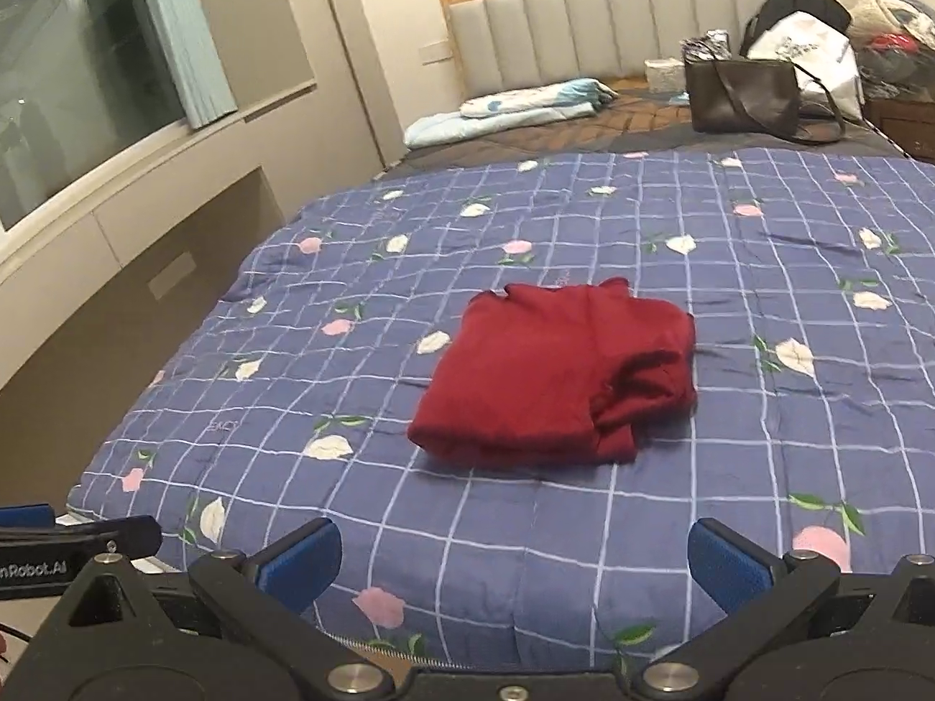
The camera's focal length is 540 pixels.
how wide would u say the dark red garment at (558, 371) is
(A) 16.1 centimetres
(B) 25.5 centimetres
B
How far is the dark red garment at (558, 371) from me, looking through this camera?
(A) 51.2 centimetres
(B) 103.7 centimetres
A
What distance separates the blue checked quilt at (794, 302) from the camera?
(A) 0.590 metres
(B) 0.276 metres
A
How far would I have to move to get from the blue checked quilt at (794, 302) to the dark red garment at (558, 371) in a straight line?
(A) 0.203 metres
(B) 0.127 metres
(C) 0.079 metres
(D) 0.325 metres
D
